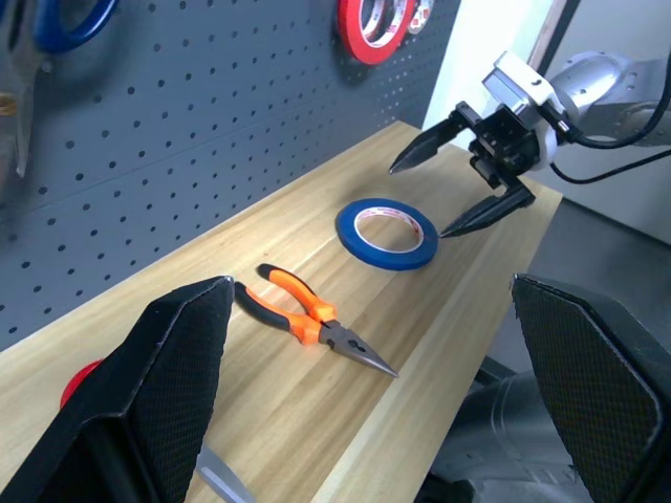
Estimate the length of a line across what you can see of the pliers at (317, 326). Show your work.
Actual size: about 3.9 cm
Endpoints: (308, 344), (329, 304)
Size in pixels = sqrt((329 - 308)^2 + (344 - 304)^2) = 45 px
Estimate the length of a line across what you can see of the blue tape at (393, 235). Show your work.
Actual size: about 11.4 cm
Endpoints: (337, 221), (436, 246)
Size in pixels = sqrt((436 - 337)^2 + (246 - 221)^2) = 102 px
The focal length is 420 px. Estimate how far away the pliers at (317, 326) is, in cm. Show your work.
Distance = focal length * actual size / size in pixels = 420 * 3.9 / 45 = 36.4 cm
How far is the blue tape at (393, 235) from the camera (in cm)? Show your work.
Distance = focal length * actual size / size in pixels = 420 * 11.4 / 102 = 46.9 cm
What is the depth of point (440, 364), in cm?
35.9
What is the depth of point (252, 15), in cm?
33.0
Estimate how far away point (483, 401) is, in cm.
42.4
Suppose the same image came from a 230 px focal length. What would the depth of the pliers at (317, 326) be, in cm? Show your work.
Distance = focal length * actual size / size in pixels = 230 * 3.9 / 45 = 19.9 cm
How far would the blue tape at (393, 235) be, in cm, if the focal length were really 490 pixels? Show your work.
Distance = focal length * actual size / size in pixels = 490 * 11.4 / 102 = 54.8 cm
